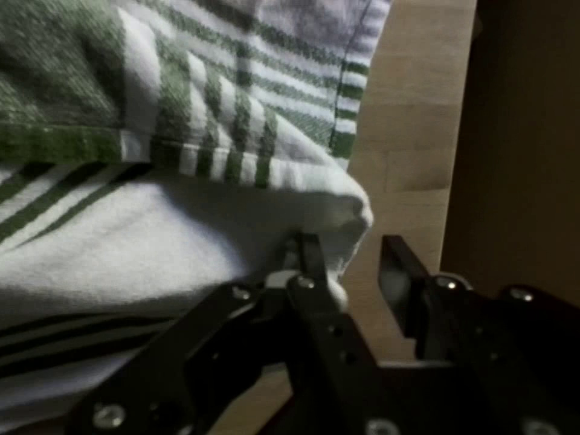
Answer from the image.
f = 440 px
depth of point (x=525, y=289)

approx. 12.5 cm

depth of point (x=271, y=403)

approx. 27.2 cm

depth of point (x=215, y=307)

approx. 11.3 cm

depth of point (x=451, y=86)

approx. 23.9 cm

